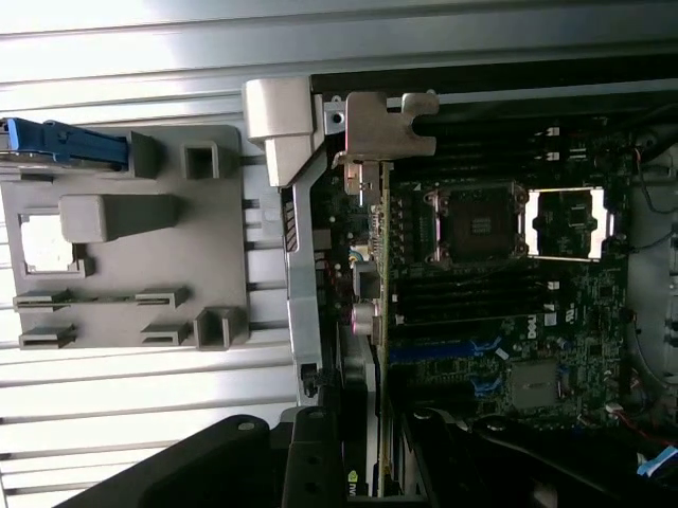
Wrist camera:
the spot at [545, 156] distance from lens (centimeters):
36.0
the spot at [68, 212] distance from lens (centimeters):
24.6
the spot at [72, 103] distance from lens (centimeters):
37.4
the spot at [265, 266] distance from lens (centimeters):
40.1
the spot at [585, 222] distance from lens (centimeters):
38.3
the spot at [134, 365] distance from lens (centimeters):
41.5
